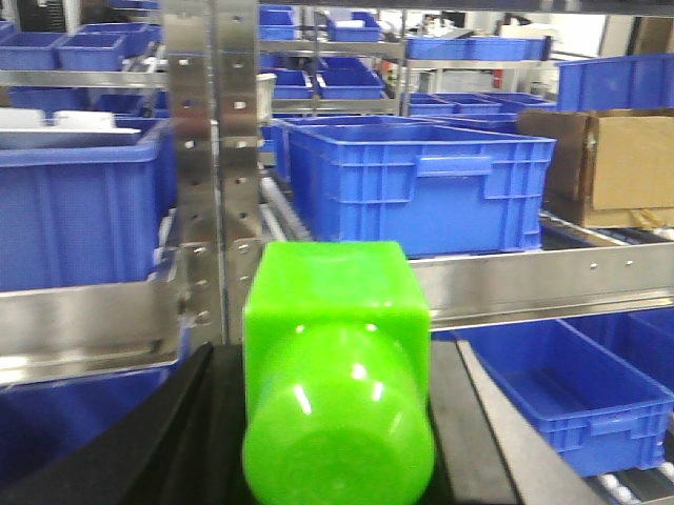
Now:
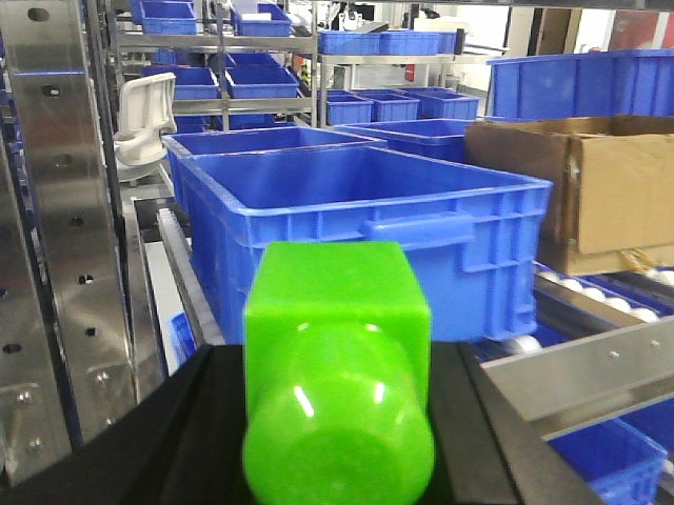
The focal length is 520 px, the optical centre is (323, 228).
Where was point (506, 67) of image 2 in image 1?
[570, 68]
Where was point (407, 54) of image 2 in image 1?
[491, 59]
